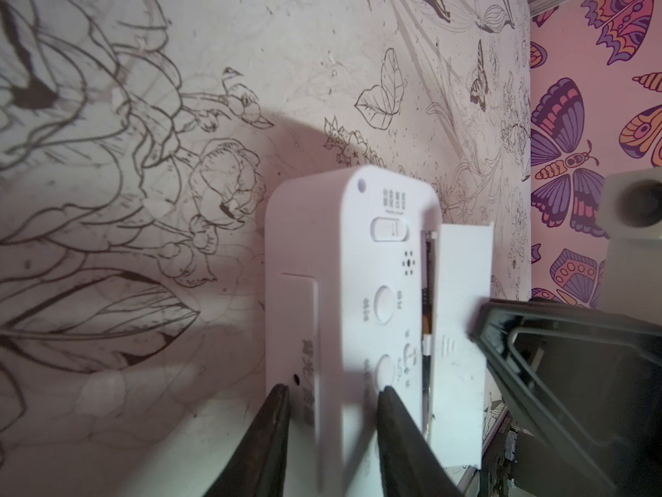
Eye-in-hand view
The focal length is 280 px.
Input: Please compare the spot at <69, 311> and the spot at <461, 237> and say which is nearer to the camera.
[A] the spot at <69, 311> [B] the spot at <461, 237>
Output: A
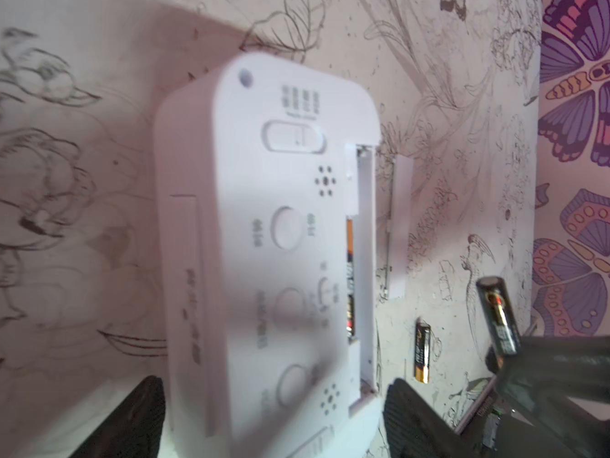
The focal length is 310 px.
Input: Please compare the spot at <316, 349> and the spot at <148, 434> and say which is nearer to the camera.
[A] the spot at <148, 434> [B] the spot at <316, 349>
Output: A
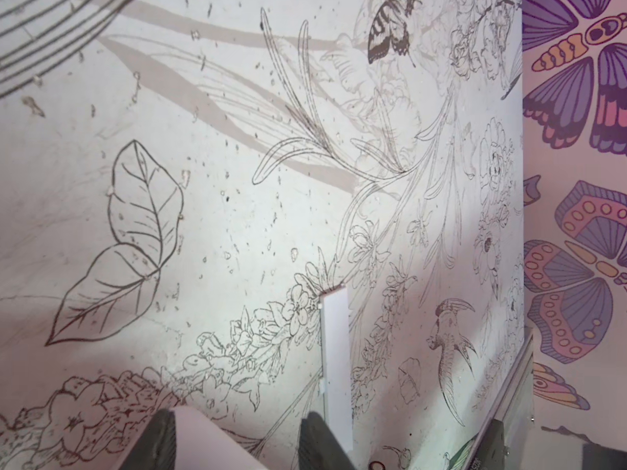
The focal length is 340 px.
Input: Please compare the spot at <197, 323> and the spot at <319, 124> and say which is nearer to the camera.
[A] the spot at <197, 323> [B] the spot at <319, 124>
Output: A
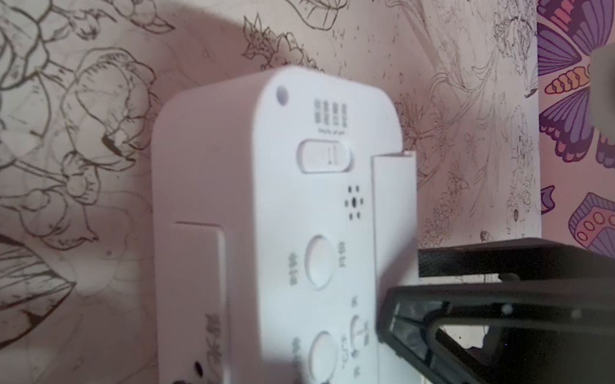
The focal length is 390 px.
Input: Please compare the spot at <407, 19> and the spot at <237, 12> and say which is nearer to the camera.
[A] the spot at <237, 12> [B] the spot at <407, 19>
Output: A
